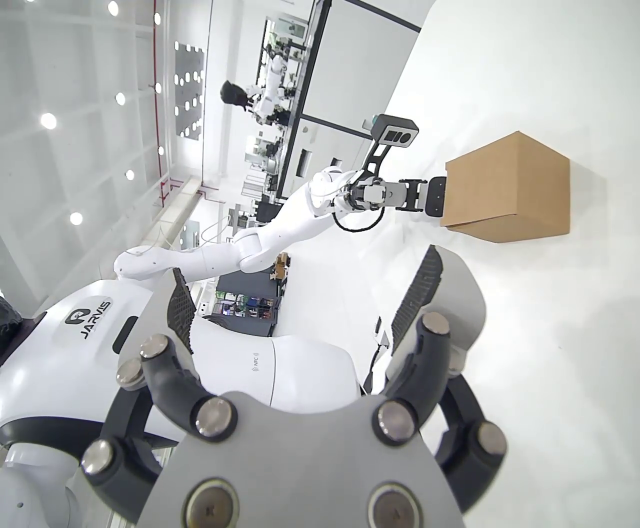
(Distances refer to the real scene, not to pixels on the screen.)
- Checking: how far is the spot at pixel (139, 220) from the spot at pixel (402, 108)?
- Roughly 7150 mm
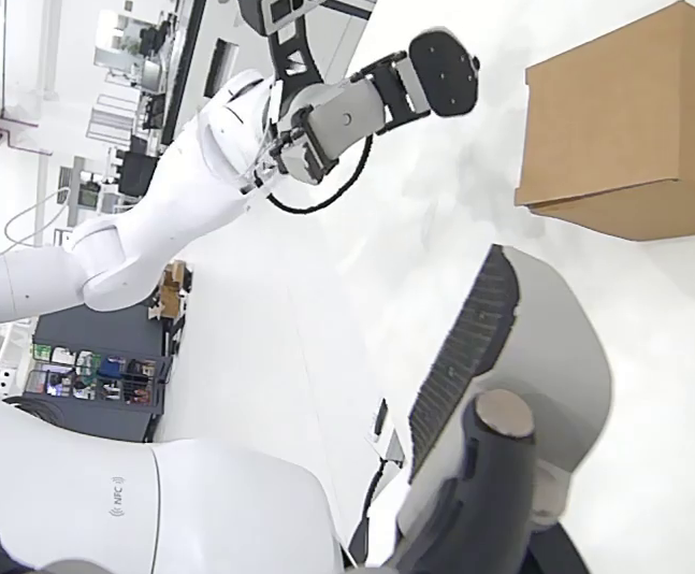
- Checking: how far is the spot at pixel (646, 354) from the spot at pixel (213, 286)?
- Roughly 3724 mm
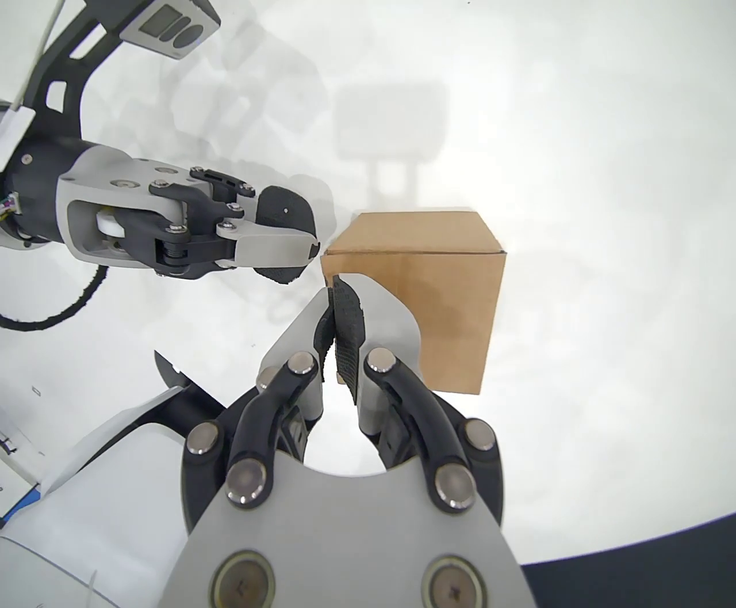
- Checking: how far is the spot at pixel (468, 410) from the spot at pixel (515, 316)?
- Roughly 112 mm
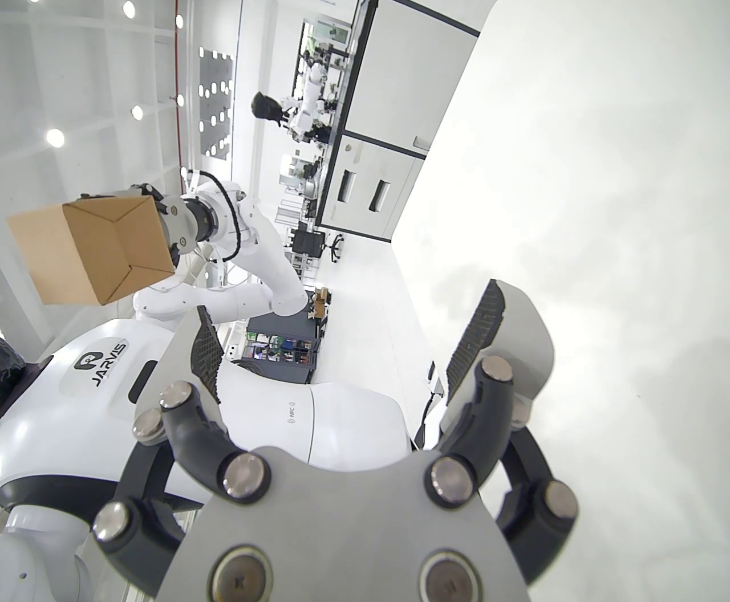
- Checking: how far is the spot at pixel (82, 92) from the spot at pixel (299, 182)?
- Roughly 3844 mm
